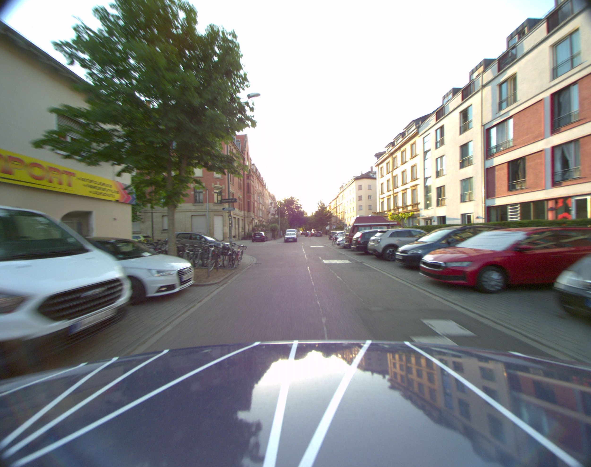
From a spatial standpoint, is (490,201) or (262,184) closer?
(490,201)

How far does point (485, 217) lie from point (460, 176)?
5.29 meters

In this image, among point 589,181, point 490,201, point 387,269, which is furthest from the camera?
point 490,201

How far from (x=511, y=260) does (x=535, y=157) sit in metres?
17.3

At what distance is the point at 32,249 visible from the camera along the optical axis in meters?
2.83

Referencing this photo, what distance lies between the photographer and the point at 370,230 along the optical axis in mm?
15153

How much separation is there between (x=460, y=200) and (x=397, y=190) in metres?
15.1

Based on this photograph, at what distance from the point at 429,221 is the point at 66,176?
32661 millimetres

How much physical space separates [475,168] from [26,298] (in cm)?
2779

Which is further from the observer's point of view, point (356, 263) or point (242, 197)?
point (242, 197)

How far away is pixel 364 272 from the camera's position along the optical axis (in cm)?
856

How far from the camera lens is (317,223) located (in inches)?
2919

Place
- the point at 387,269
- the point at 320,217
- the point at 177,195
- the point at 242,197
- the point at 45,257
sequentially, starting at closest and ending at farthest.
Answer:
the point at 45,257 → the point at 177,195 → the point at 387,269 → the point at 242,197 → the point at 320,217

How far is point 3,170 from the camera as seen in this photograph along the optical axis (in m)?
6.67

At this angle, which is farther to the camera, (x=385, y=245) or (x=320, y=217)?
(x=320, y=217)

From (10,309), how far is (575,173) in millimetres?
23520

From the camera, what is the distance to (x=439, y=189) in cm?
2606

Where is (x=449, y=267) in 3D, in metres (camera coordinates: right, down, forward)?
(3.72, 0.82, 5.20)

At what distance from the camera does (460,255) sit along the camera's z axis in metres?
5.63

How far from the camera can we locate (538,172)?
50.1 feet

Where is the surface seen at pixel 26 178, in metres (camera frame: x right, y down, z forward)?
(-9.02, -1.84, 7.25)

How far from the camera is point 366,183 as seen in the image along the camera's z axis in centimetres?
6062

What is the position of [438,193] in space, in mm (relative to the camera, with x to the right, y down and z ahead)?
(17353, -4923, 26247)
